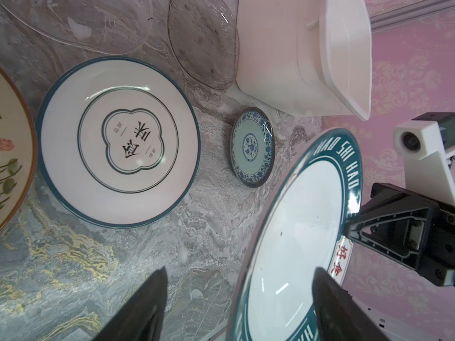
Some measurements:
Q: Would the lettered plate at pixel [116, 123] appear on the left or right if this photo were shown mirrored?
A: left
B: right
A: B
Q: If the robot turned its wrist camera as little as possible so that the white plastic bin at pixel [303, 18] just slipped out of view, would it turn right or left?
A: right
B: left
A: B
